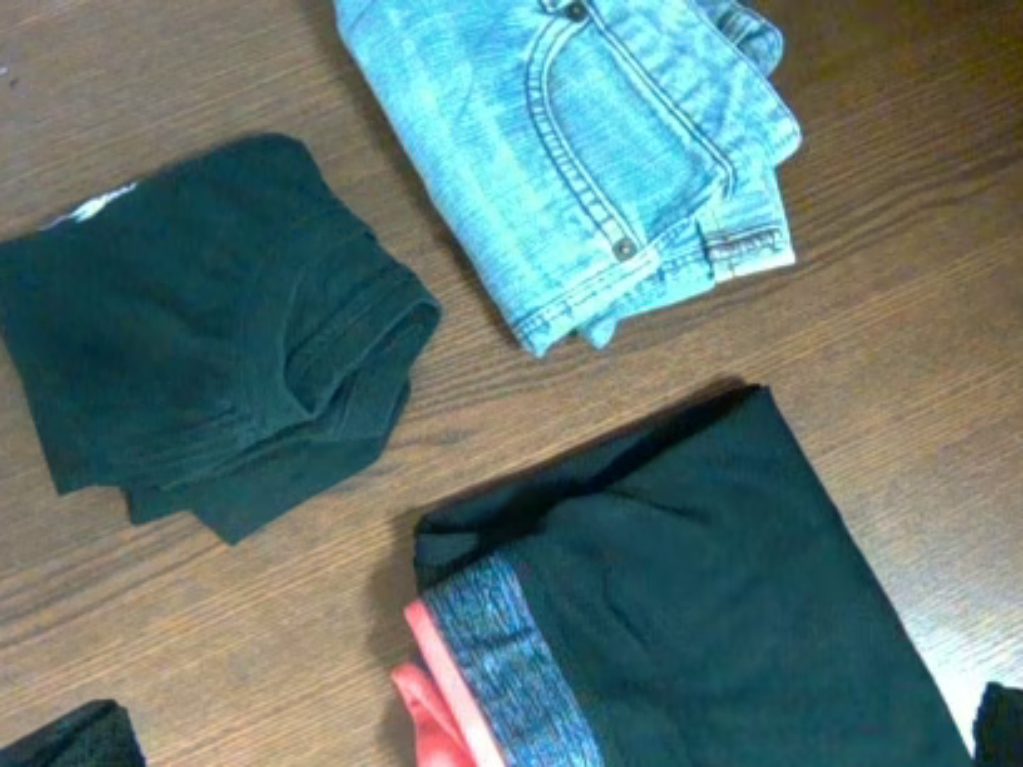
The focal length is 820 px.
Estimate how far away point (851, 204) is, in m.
0.393
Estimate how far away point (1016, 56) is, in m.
0.411
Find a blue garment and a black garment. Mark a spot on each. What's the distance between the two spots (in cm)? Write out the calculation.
Blue garment: pixel (595, 124), depth ≈ 35.1 cm
Black garment: pixel (216, 317), depth ≈ 33.7 cm
Offset in the image plane ≈ 18.0 cm
Depth offset = 35.1 − 33.7 = 1.4 cm
Straight-line distance = √(offset in the image plane² + depth offset²) = √(18.0² + 1.4²) = 18.1 cm
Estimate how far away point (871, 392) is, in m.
0.377
